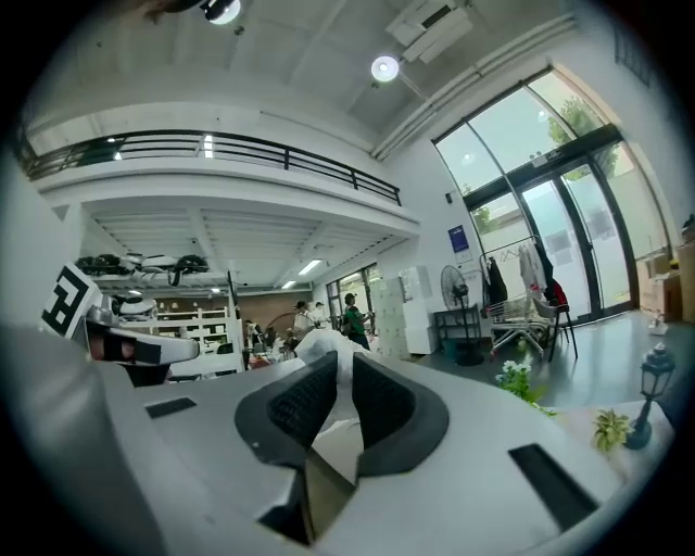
Please estimate how far the surface at 405,190 lies from the surface at 384,238. (Unit: m) Roughly is fine. -> 1.3 m.
Depth reading at the surface at 290,184? (Unit: m) Roughly is fine. -> 1.9 m.
Find the distance between the surface at 384,238 and the camera. (Unit: m) Roughly is fine. -> 4.2 m.
Check whether the surface at 405,190 lies at a greater depth than the surface at 293,194. Yes or no? -> Yes.
distance from the surface at 374,300 to the surface at 326,239? (Unit: m) Roughly is fine. -> 1.9 m.
